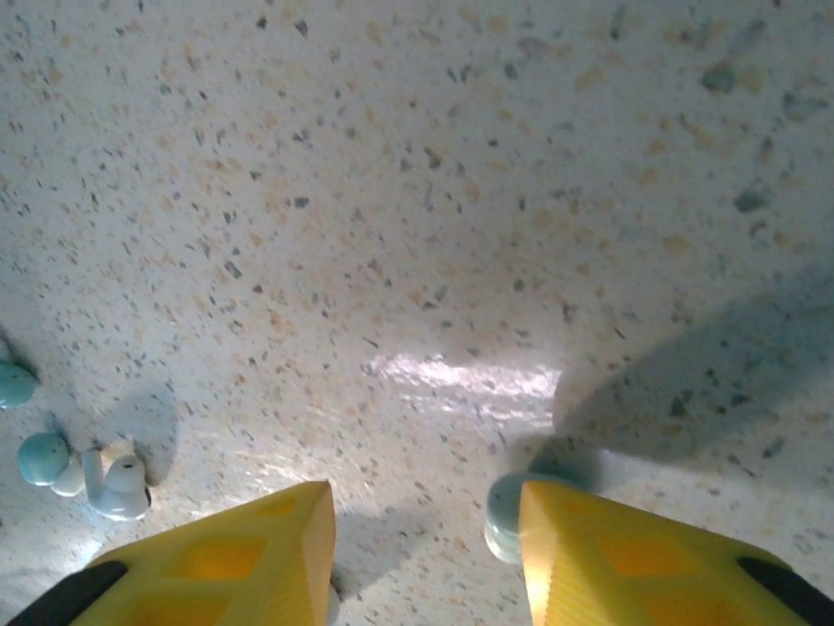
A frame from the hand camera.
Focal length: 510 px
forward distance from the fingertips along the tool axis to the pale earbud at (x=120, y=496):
2 inches.
